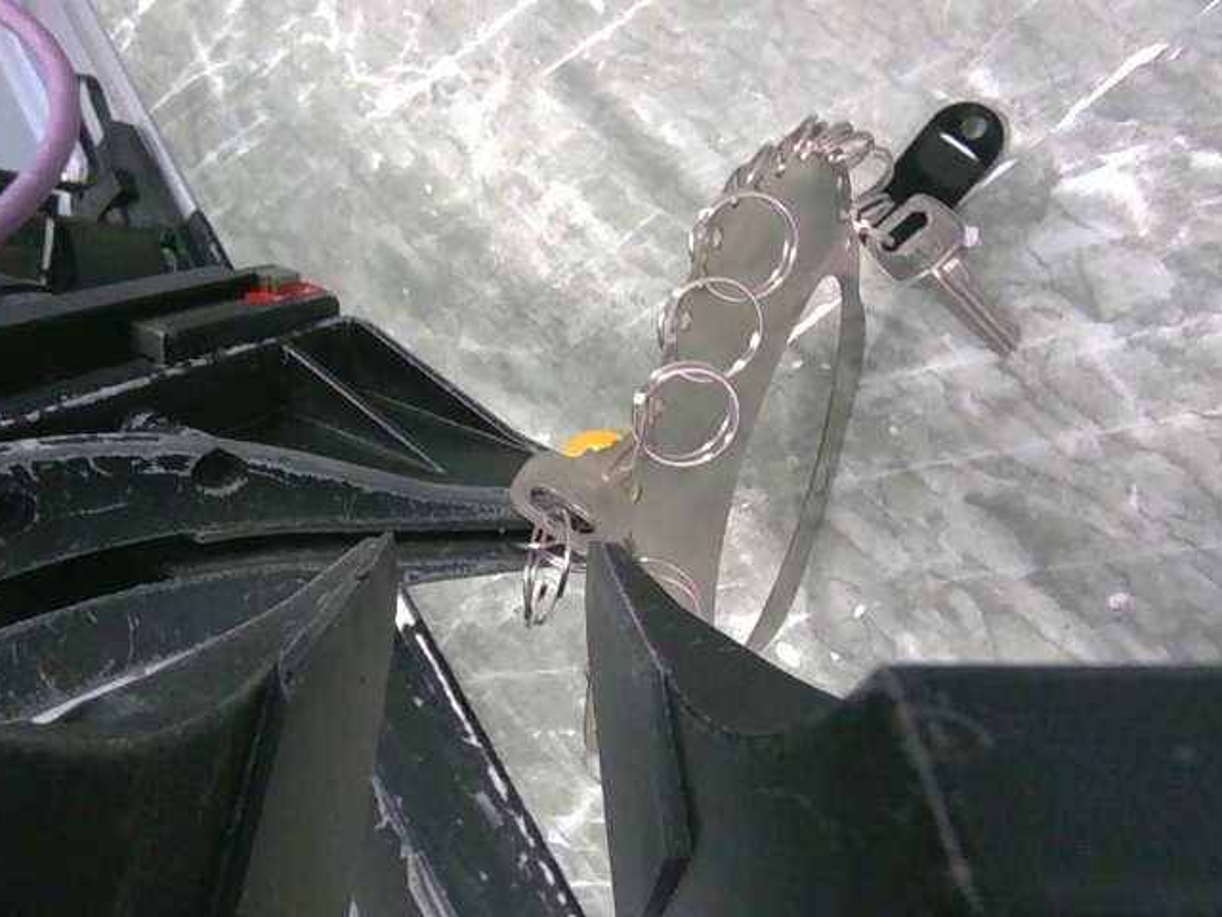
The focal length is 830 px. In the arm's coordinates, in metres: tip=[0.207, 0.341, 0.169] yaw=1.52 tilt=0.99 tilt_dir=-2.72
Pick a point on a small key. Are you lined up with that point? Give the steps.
Small key: pixel (923, 258)
Where the gripper would land if lowered vertically: (774, 500)
Offset right in the picture ≈ 0.044 m
Offset up in the picture ≈ 0.074 m
Picture right, in the arm's axes = (cos(yaw), sin(yaw)) = (cos(1.52), sin(1.52)) = (0.051, 0.999)
Picture up, in the arm's axes = (-sin(yaw), cos(yaw)) = (-0.999, 0.051)
Move = offset right × picture right + offset up × picture up = 0.044 × (0.051, 0.999) + 0.074 × (-0.999, 0.051) = (-0.072, 0.048) m
Target = tip + move = (0.207, 0.341) + (-0.072, 0.048) = (0.135, 0.389) m
Length of the move = √((-0.072)² + 0.048²) = 0.087 m
Lined up (within 0.02 m)? 0.087 ≥ 0.02, so no
